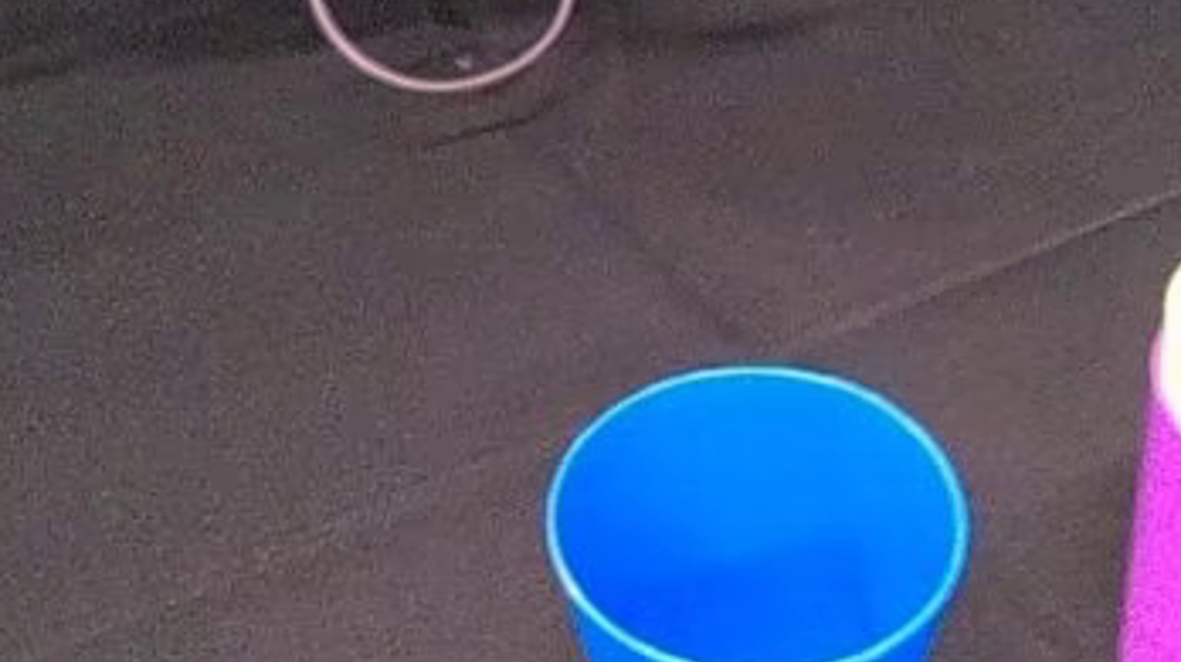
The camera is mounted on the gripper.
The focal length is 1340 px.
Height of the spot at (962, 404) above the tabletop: 0 mm
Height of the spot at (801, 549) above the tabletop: 44 mm
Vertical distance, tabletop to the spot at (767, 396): 78 mm
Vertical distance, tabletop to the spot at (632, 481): 68 mm
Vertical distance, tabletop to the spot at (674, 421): 75 mm
